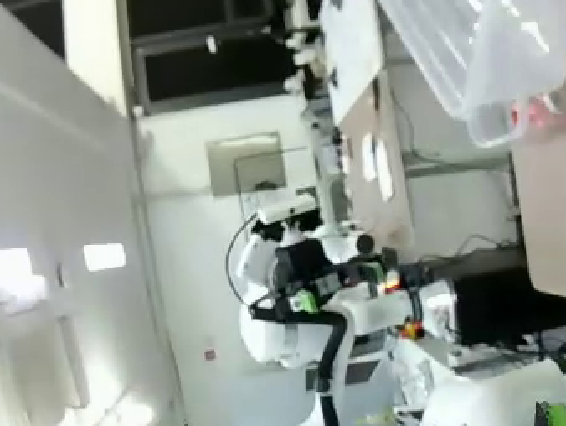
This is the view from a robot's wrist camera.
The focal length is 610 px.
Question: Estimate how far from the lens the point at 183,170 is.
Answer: 5.34 m

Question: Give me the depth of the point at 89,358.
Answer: 3.61 m

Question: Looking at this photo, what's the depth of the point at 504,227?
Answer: 3.17 m

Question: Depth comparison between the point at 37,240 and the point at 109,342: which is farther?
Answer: the point at 109,342

